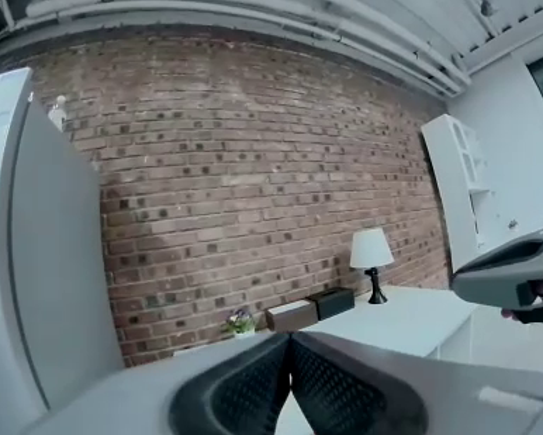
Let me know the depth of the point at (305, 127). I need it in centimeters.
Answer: Approximately 123.5 centimeters.
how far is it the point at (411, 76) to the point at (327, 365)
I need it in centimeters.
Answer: Approximately 279.8 centimeters.
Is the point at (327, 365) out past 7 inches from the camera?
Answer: No.
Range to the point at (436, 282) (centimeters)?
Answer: Approximately 145.1 centimeters.
